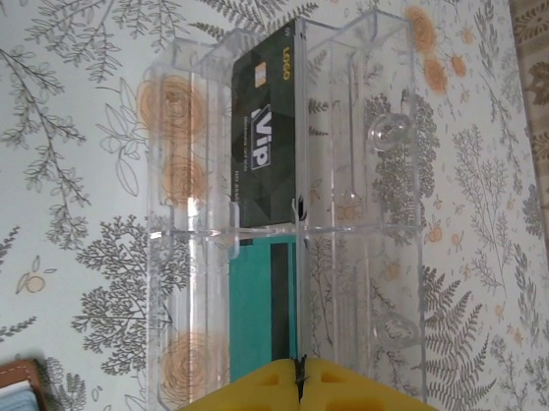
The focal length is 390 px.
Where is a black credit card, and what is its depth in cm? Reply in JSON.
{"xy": [264, 95], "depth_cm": 18.7}
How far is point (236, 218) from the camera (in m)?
0.199
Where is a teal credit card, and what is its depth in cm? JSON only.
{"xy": [264, 267], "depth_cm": 18.0}
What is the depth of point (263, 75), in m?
0.188
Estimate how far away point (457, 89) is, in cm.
35.6
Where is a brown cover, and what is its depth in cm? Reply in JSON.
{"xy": [21, 371], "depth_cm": 17.1}
